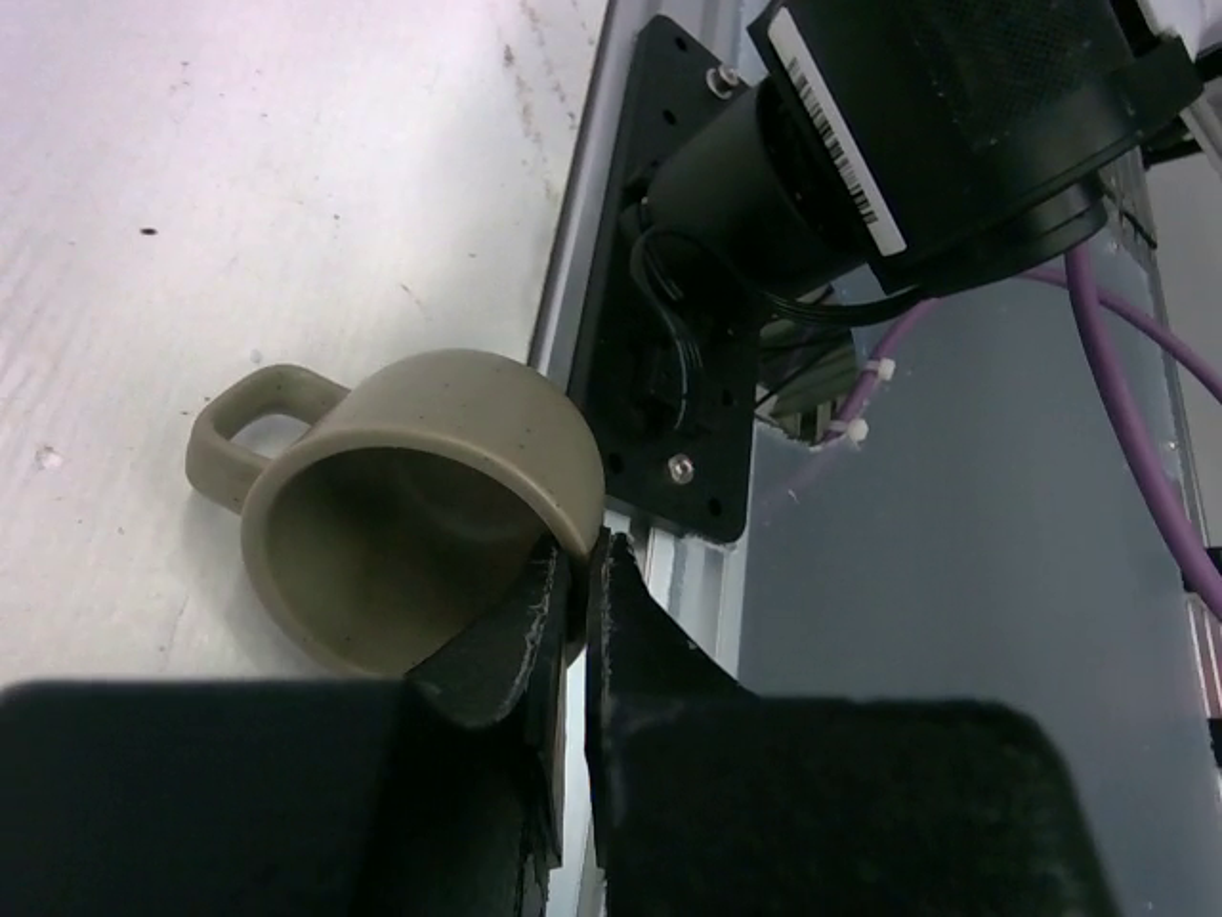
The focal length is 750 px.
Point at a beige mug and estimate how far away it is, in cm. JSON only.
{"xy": [396, 520], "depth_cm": 17.2}
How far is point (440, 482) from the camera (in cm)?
17.4
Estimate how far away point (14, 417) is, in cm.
14.6
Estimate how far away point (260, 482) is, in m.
0.128
